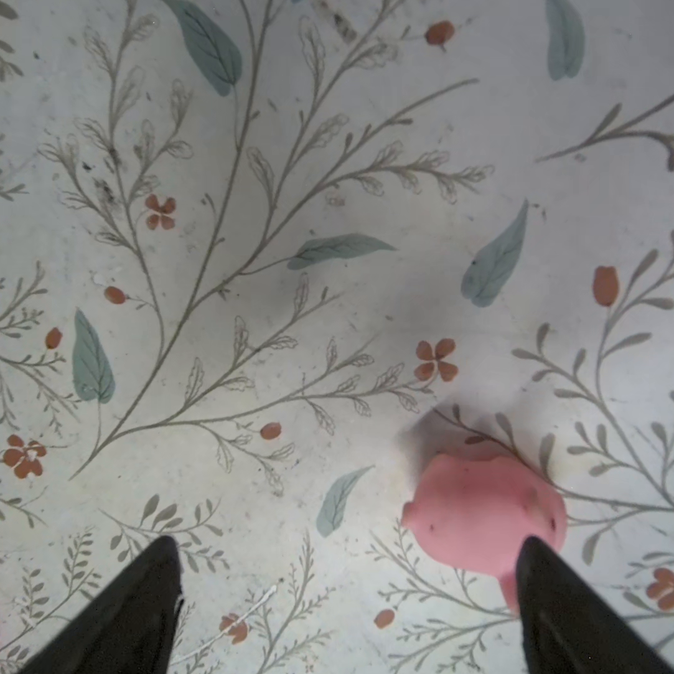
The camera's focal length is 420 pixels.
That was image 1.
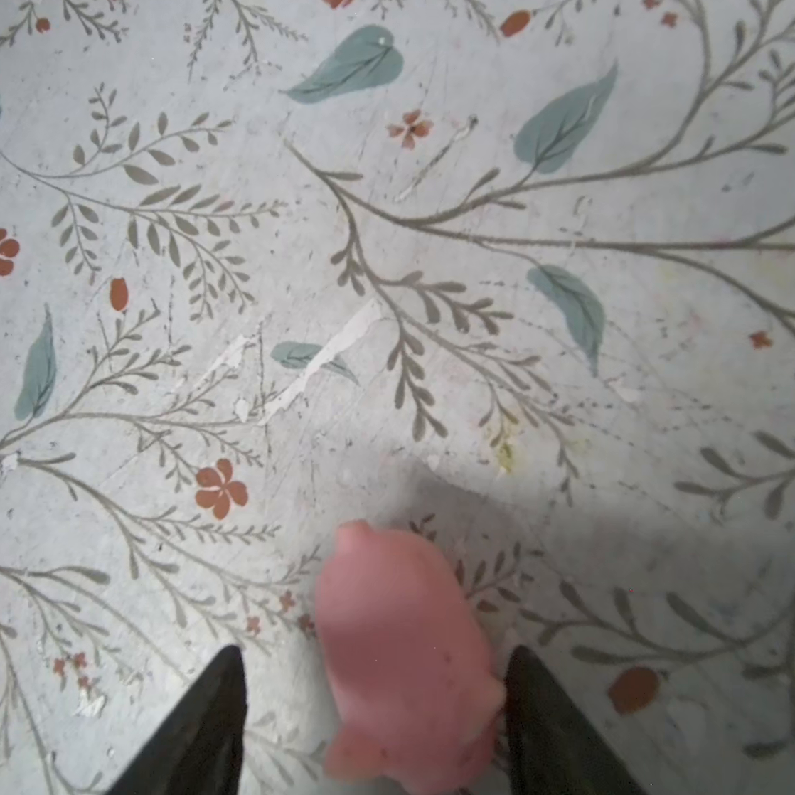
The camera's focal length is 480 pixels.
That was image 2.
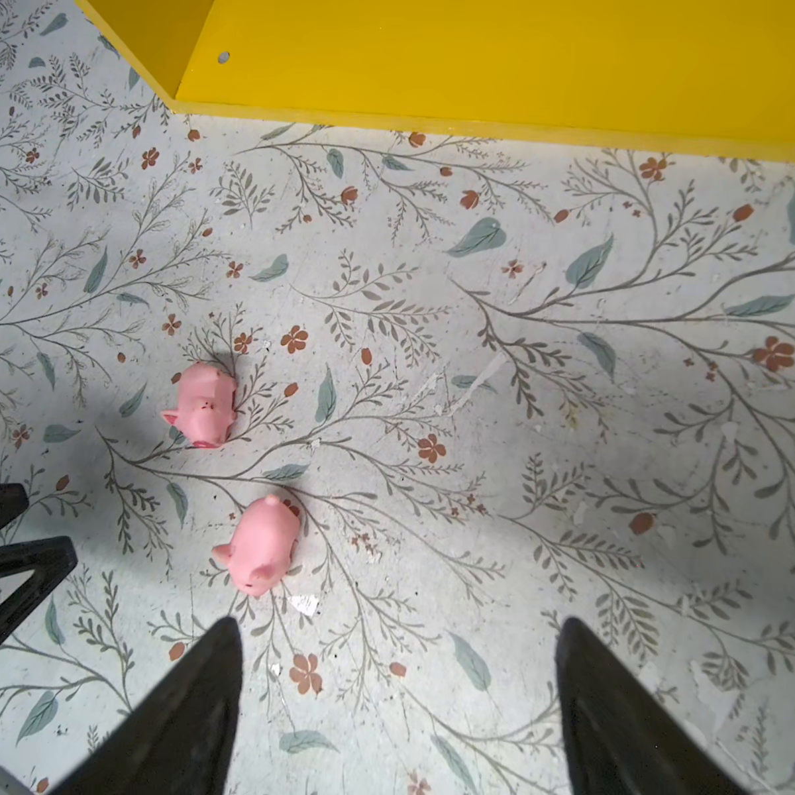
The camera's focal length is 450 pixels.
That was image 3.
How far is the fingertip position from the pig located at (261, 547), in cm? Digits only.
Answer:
14.5
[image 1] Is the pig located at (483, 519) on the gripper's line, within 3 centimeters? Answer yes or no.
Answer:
No
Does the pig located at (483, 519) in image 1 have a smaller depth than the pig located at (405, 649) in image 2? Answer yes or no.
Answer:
No
